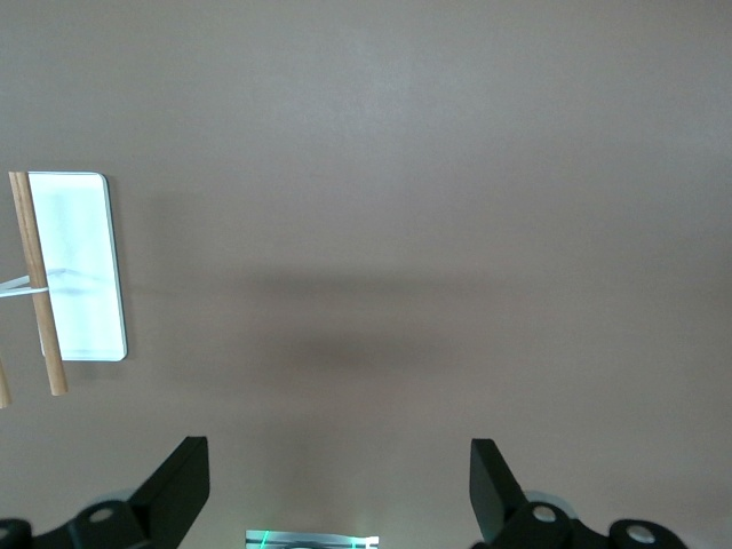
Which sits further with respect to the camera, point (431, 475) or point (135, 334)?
point (431, 475)

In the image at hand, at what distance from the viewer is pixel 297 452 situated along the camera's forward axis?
615 millimetres

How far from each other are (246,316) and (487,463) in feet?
1.561

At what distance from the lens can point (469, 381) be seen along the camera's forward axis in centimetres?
58.7

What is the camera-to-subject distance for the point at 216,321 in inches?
22.34

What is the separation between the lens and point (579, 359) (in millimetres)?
578

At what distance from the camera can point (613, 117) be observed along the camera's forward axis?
0.502 m

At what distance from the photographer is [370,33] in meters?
0.481

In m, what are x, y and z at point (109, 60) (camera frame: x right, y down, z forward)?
(-0.290, -0.244, 0.489)

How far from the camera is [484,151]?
1.680 ft

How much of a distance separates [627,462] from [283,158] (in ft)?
2.033

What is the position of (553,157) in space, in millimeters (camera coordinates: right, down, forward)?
(213, -142, 513)

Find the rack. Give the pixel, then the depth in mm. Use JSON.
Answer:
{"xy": [74, 263], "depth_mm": 544}

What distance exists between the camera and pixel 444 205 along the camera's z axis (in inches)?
20.80

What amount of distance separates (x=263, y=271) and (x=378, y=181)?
17.9 centimetres

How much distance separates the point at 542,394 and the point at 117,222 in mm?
585

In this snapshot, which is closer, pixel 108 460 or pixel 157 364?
pixel 157 364

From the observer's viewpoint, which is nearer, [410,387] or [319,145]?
[319,145]
